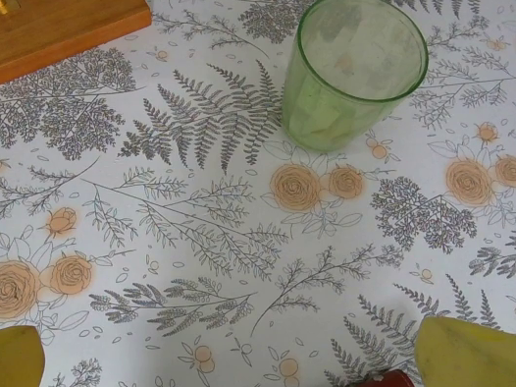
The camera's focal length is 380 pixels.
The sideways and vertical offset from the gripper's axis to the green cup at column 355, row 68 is 3.8 in to the right and 1.5 in up.
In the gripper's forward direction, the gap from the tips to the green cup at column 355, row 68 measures 8.8 in.
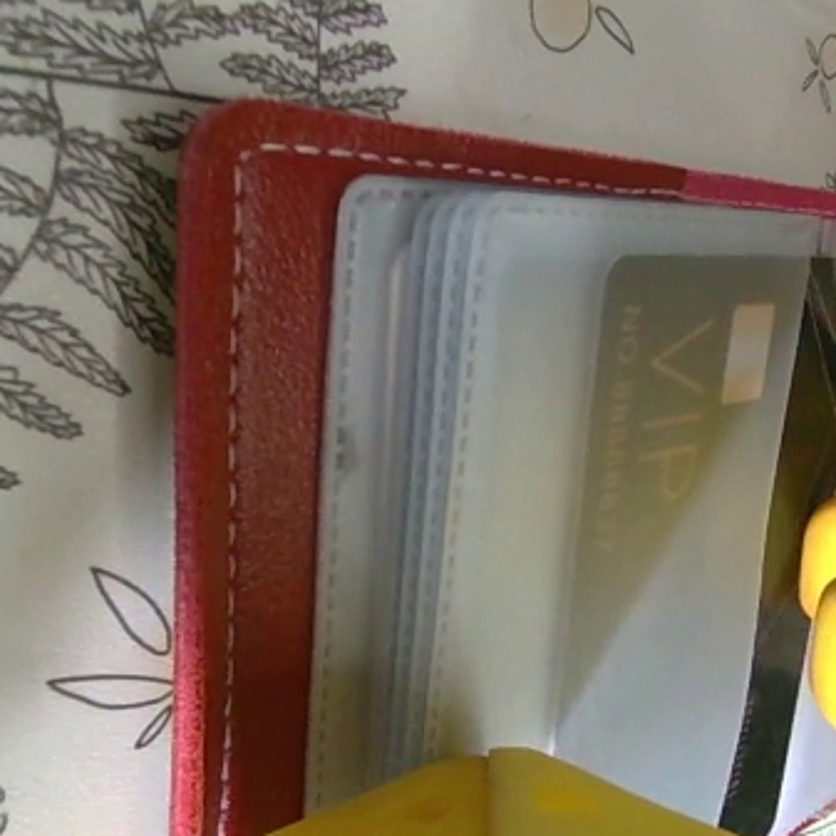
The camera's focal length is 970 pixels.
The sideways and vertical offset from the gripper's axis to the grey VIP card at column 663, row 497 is 0.7 in to the right and 0.9 in up.
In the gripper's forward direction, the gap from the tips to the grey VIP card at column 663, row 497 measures 0.8 in.
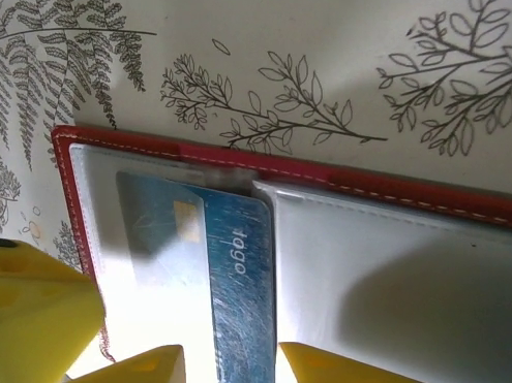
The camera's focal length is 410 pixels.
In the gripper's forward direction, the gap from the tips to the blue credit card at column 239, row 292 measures 0.9 in.
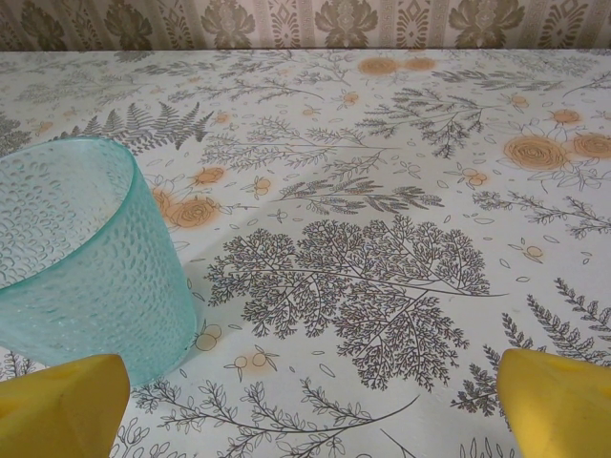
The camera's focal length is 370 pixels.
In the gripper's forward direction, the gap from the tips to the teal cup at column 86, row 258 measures 1.0 in.
